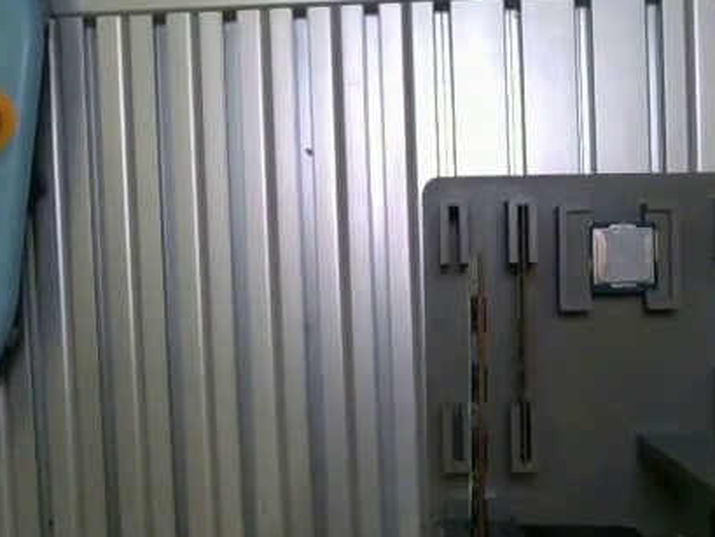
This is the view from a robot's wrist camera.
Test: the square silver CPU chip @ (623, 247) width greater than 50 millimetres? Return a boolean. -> False
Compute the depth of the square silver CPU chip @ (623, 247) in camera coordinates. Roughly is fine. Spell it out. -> Three hundred sixty-six millimetres
